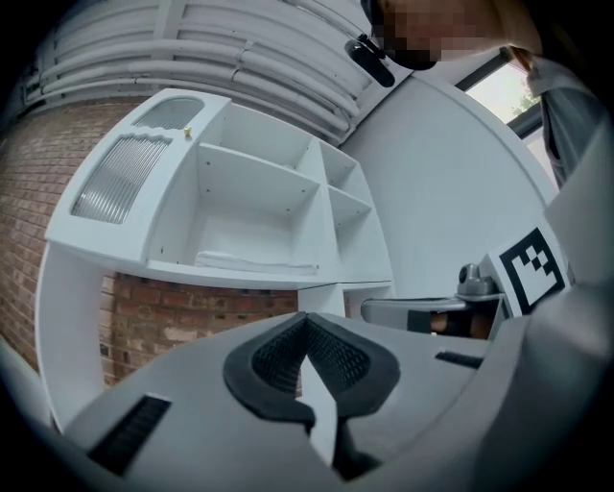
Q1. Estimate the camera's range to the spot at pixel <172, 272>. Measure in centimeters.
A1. 19.9 centimeters.

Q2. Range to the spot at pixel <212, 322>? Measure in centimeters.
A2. 41.8 centimeters.

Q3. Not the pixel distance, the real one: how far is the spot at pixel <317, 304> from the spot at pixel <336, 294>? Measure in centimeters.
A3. 9.2 centimeters.

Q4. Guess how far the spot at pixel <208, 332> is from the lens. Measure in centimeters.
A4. 39.9 centimeters.

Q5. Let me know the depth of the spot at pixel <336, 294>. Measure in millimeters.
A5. 354 millimeters.

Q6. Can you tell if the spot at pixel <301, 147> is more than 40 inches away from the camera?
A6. No.

